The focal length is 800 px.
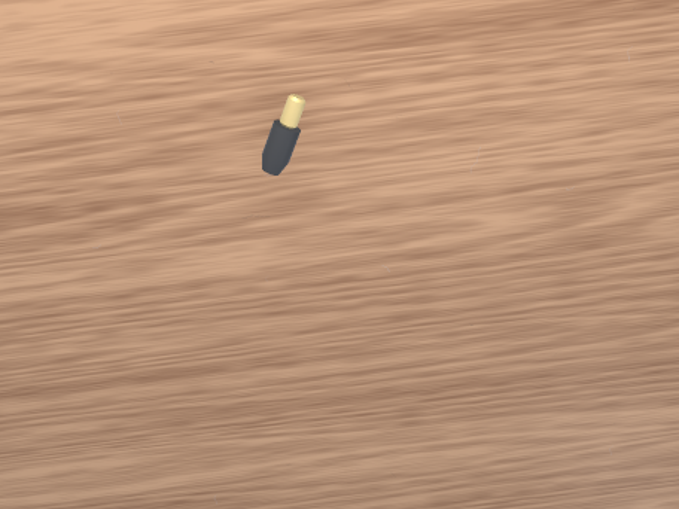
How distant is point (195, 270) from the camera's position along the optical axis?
15.33 inches

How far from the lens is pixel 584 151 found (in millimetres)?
369

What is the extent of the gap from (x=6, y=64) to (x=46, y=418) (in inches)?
7.42

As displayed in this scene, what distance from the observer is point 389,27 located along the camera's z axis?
0.340 meters

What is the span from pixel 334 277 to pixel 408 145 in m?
0.077

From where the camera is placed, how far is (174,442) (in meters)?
0.437

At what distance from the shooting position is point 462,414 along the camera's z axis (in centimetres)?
43.6

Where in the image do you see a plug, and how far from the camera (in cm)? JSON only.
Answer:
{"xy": [283, 136], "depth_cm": 34.7}

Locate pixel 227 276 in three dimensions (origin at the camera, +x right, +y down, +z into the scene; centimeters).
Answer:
(-5.5, 1.1, 39.2)

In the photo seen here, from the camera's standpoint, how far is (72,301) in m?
0.395

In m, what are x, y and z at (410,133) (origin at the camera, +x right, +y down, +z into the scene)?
(0.032, -0.055, 0.362)

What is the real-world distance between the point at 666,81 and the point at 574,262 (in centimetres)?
9.6

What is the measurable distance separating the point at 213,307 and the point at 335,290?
61 millimetres

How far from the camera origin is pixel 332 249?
38.7 cm

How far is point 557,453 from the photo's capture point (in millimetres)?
451
